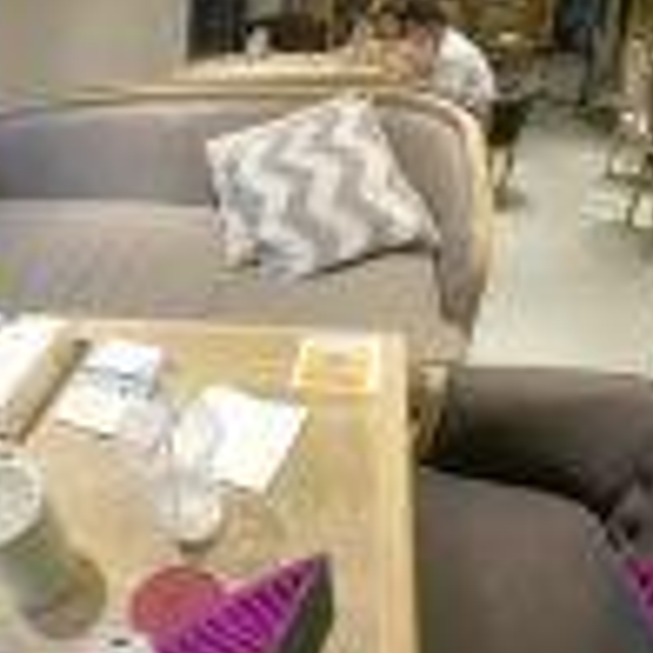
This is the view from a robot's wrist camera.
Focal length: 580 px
- sensor-to-point (63, 229) distance: 147.9 centimeters
- chevron cushion in frame: Yes
- booklet pixel: (109, 389)
- measured depth of point (9, 443): 57.6 centimeters
